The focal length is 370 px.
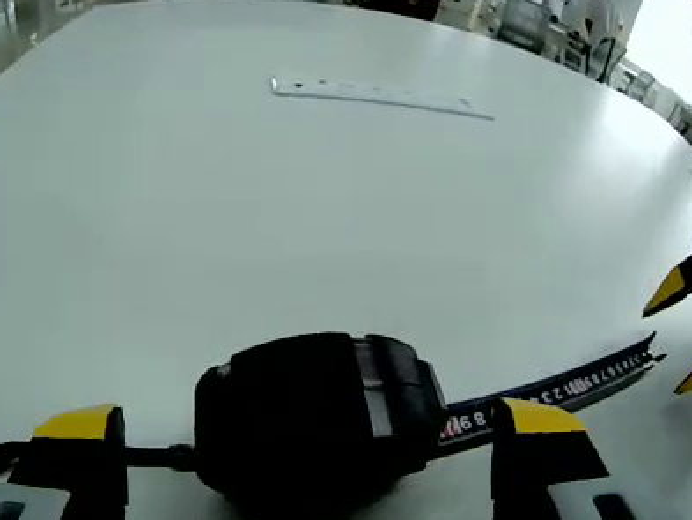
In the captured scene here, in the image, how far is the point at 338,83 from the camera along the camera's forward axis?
1.363ft

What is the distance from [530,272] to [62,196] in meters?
0.359

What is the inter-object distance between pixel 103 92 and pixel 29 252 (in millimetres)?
238

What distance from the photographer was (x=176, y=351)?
0.172m

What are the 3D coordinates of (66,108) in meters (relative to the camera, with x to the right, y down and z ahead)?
(-0.296, -0.154, 0.290)

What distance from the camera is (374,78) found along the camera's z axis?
0.451 metres

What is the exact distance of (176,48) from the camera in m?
0.429

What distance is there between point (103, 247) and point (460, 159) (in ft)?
1.046

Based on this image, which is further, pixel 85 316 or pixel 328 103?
pixel 328 103

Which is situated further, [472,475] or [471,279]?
[471,279]

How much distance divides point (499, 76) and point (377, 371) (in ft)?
2.258

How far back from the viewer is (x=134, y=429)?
5.54 inches

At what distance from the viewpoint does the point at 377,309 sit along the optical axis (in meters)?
0.216

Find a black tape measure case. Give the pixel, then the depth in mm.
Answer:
(309, 439), 81 mm

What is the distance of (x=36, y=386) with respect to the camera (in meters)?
0.134

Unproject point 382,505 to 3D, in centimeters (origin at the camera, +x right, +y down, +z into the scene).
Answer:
(1.8, 11.2, 14.4)

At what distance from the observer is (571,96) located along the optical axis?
26.58 inches

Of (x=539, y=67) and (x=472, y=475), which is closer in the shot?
(x=472, y=475)
